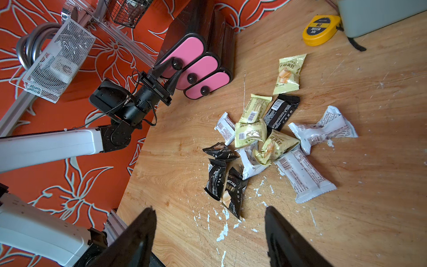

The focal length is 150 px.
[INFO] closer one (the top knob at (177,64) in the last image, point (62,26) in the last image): The top knob at (177,64) in the last image.
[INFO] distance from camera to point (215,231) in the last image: 30.7 cm.
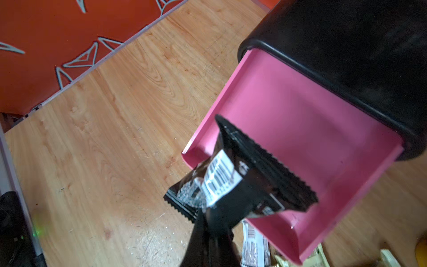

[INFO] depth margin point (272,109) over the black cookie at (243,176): 12.6 cm.
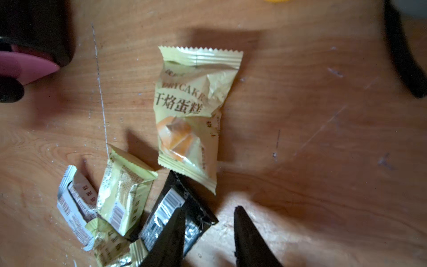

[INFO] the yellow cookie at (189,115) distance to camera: 8.8 cm.
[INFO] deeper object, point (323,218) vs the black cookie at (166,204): The black cookie at (166,204).
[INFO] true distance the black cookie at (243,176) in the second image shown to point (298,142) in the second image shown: 15.2 cm.
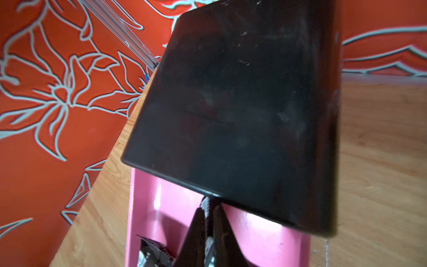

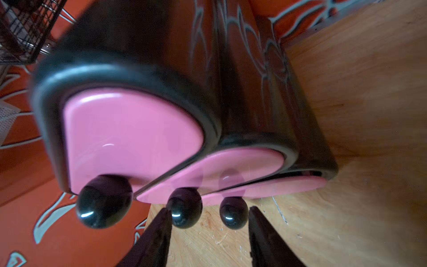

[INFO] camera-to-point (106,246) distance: 44.5 cm.
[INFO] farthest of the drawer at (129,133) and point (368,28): Point (368,28).
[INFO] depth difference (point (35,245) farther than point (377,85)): 24.4 cm.
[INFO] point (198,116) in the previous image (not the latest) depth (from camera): 12.8 cm.
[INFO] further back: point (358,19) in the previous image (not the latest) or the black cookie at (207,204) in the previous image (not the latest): Point (358,19) in the previous image (not the latest).
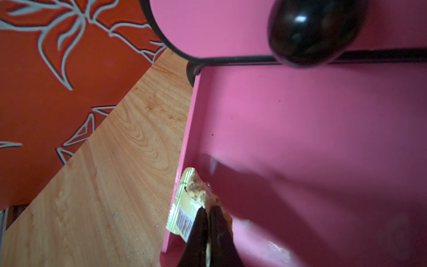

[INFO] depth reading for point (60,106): 36.1 cm.
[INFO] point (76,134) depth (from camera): 41.1 cm.
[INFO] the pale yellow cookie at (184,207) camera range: 10.6 cm.
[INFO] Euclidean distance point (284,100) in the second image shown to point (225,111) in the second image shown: 7.5 cm.
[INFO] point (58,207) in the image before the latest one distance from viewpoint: 39.3 cm.
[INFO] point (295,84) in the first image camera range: 29.7 cm.
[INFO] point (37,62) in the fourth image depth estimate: 35.6 cm.
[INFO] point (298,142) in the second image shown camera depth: 18.3 cm.
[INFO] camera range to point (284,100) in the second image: 18.7 cm.
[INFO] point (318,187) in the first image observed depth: 21.2 cm.
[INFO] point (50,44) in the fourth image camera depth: 36.5 cm.
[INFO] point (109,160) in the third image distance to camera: 13.6 cm.
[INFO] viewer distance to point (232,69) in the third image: 8.4 cm.
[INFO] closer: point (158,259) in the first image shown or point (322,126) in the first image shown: Point (322,126) in the first image shown.
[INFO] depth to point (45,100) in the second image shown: 43.8 cm.
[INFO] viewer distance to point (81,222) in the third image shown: 16.3 cm.
